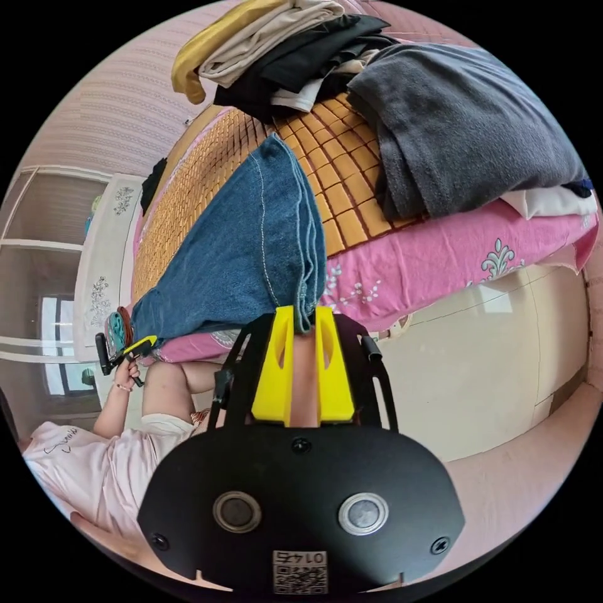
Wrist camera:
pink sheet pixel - [440, 251]
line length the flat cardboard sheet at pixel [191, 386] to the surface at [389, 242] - No flat cardboard sheet in this image.
